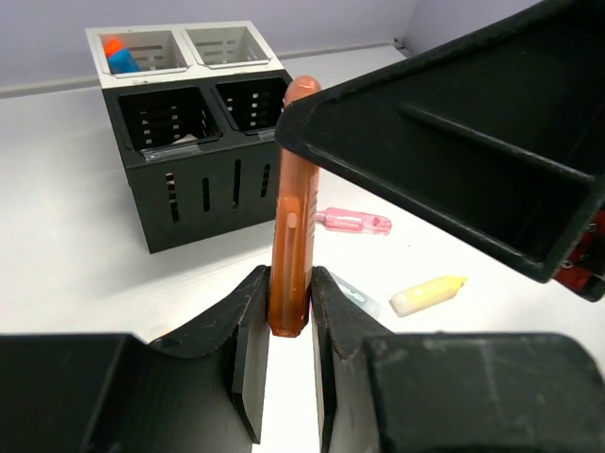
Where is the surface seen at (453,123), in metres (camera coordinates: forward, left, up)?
(0.091, -0.037, 0.027)

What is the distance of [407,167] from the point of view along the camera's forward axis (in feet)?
0.315

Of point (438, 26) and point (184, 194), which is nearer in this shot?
point (184, 194)

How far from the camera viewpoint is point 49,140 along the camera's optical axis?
0.455 meters

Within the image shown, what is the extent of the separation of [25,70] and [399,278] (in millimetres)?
580

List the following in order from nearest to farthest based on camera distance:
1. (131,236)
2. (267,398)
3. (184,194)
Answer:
1. (267,398)
2. (184,194)
3. (131,236)

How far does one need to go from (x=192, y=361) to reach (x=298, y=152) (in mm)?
73

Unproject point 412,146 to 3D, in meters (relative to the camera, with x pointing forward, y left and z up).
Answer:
(0.095, -0.028, 0.022)

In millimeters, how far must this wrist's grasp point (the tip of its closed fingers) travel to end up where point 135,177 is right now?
207

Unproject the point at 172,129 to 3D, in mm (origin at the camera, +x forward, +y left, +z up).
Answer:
(393, 141, 109)

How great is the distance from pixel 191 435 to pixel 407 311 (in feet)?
1.263

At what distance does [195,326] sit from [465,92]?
0.281ft

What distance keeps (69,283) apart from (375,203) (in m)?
0.361

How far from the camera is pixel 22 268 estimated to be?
35.5cm

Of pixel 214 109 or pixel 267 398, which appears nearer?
pixel 267 398

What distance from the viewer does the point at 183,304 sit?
1.192 ft

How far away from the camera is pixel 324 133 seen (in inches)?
3.98

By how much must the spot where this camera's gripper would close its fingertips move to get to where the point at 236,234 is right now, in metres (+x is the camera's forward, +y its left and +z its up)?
(0.274, 0.072, 0.013)

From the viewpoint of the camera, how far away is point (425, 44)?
0.785 metres

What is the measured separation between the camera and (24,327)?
0.324 metres

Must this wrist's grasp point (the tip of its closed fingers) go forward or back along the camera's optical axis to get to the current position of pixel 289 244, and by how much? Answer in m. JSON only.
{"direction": "back", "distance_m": 0.030}

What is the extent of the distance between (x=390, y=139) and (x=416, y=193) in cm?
1.6

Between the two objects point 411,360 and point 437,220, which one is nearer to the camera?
point 411,360

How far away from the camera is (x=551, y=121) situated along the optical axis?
87 millimetres

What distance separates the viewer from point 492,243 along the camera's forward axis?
3.35 inches

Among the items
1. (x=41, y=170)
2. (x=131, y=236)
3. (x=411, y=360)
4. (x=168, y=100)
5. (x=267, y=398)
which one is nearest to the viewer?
(x=411, y=360)

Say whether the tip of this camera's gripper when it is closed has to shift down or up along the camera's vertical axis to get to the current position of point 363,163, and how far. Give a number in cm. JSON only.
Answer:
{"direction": "up", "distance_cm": 3.4}
